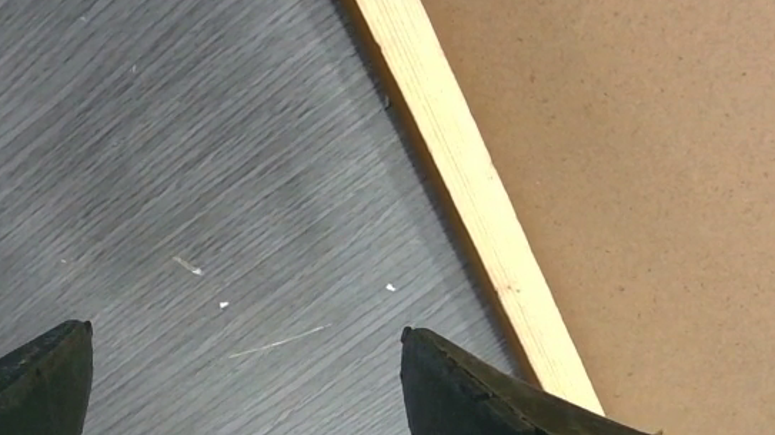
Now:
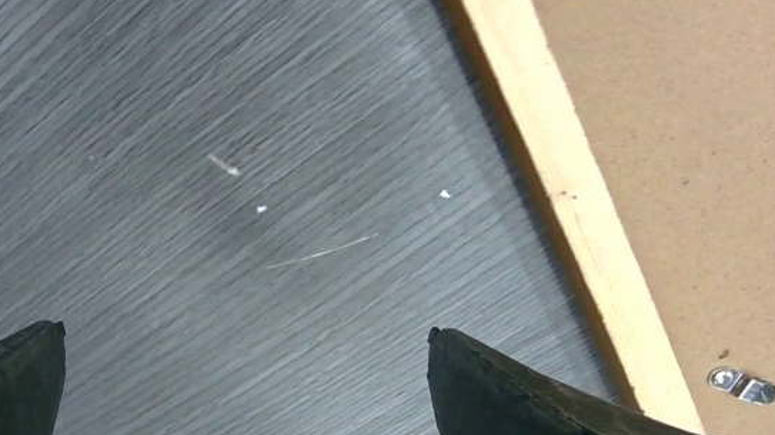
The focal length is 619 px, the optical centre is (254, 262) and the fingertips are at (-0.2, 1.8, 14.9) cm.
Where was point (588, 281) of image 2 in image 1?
[530, 359]
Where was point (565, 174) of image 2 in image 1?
[510, 271]
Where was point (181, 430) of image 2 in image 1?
out of view
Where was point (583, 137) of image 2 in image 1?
[524, 238]
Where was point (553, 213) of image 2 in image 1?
[499, 302]
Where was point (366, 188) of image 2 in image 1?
[319, 284]
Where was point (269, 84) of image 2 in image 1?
[228, 194]
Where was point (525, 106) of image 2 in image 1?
[472, 212]
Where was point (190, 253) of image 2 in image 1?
[158, 345]
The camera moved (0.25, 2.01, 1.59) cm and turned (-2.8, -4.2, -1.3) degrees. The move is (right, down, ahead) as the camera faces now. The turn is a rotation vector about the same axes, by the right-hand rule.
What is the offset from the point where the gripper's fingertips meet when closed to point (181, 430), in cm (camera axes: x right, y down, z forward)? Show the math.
Same point in image 1: out of view, so can't triangulate
Depth ≈ 22.3 cm
Right of the camera = (x - centre x) × depth / focal length = (181 - 254) × 22.3 / 619 = -2.6 cm
Down from the camera = (y - centre y) × depth / focal length = (430 - 262) × 22.3 / 619 = 6.1 cm
From the fingertips = (right, down, depth) - fingertips = (-2.6, 6.1, 22.3) - (-0.2, 1.8, 14.9) = (-2.4, 4.3, 7.4) cm
Between the fingers? no
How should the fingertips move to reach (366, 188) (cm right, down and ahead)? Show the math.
Same point in image 1: (319, 284)
Lens distortion: small
Corrected for the turn = (319, 284) rotated by (2.8, 4.2, 1.3) degrees = (365, 256)
Parallax in y = 256 - 188 = 68 px
Pixels from centre = 256 - 262 = -6 px
Depth = (focal length × move down - pixels from centre × move ahead) / parallax = (619 × 2.01 - (-6) × 1.59) / 68 = (1244.19 - (-9.54)) / 68 = 1253.73 / 68 = 18.4 cm
Right of the camera = (x - centre x) × depth / focal length = (366 - 254) × 18.4 / 619 = 3.3 cm
Down from the camera = (y - centre y) × depth / focal length = (188 - 262) × 18.4 / 619 = -2.2 cm
From the fingertips = (right, down, depth) - fingertips = (3.3, -2.2, 18.4) - (-0.2, 1.8, 14.9) = (3.5, -4.0, 3.5) cm
Between the fingers? no
